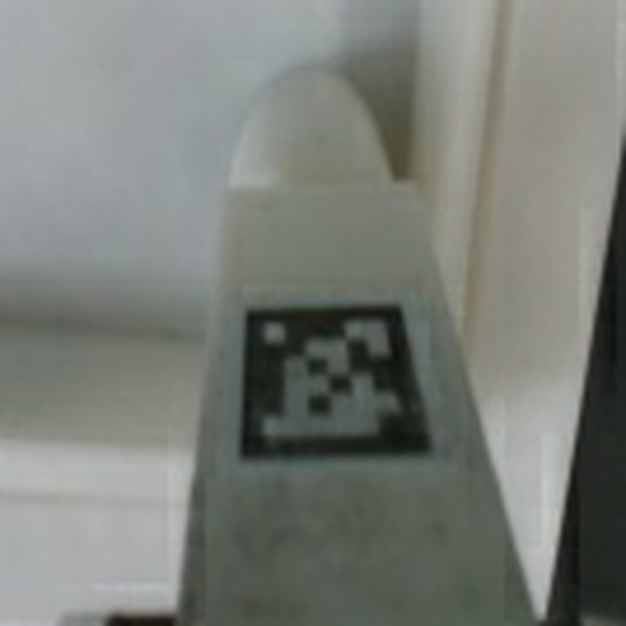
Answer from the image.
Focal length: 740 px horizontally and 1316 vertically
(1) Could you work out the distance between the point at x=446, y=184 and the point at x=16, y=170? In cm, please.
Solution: 8 cm.
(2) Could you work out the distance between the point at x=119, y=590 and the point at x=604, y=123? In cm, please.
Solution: 10 cm.
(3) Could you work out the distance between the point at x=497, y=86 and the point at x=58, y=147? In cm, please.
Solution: 8 cm.
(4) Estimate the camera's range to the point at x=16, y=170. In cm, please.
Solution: 14 cm.
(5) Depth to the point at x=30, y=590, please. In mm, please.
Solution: 139 mm.
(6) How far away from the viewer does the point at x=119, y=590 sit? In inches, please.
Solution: 6 in.
